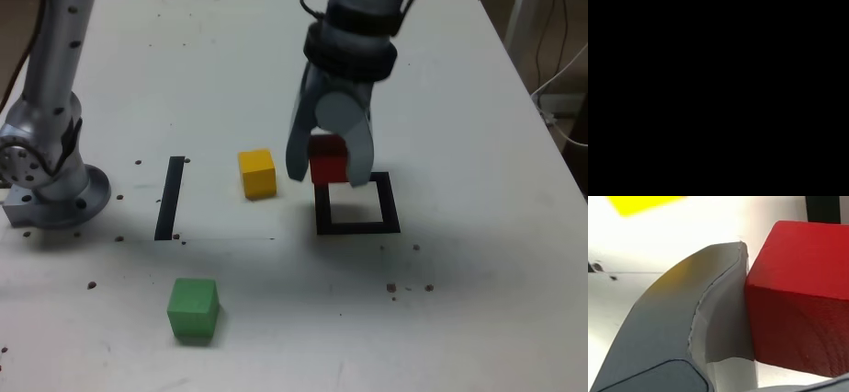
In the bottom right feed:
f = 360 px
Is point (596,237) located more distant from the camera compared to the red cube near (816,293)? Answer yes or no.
yes
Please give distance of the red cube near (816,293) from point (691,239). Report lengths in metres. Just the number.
0.143
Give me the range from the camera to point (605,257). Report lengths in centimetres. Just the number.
26.9
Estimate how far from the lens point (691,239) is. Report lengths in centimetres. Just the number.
23.1
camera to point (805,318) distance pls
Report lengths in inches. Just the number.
4.1
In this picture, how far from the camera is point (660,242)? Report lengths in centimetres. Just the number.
24.1
